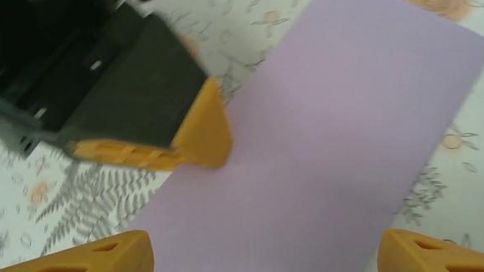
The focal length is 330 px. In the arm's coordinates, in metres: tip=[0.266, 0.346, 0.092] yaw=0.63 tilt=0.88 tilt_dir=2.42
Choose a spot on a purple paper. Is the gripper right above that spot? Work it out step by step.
Purple paper: at (265, 239)
Spot straight below the gripper: (305, 254)
Offset right in the picture ≈ -0.021 m
Offset up in the picture ≈ 0.008 m
Picture right, in the arm's axes = (cos(yaw), sin(yaw)) = (cos(0.63), sin(0.63)) = (0.808, 0.589)
Picture up, in the arm's axes = (-sin(yaw), cos(yaw)) = (-0.589, 0.808)
Move = offset right × picture right + offset up × picture up = -0.021 × (0.808, 0.589) + 0.008 × (-0.589, 0.808) = (-0.022, -0.006) m
Target = tip + move = (0.266, 0.346) + (-0.022, -0.006) = (0.244, 0.340) m
Length of the move = √((-0.022)² + (-0.006)²) = 0.023 m
Lined up (within 0.02 m)? 0.023 ≥ 0.02, so no
